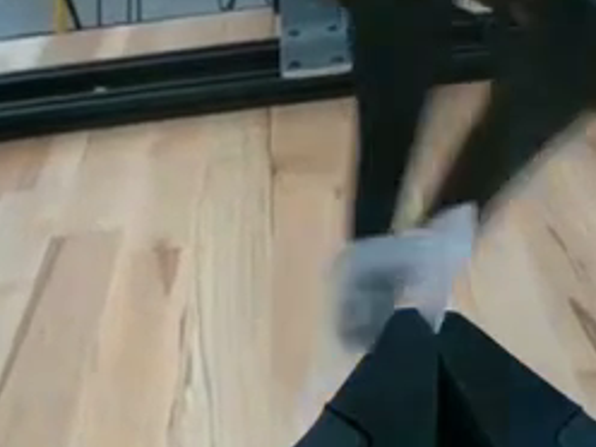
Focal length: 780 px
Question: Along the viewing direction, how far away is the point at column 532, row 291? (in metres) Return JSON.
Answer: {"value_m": 0.376}

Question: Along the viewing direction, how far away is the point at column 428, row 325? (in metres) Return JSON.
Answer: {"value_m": 0.100}

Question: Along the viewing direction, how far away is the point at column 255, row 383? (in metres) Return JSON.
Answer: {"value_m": 0.357}

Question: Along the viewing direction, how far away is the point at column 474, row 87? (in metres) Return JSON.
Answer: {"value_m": 0.533}

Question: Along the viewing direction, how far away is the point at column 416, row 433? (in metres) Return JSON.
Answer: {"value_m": 0.069}

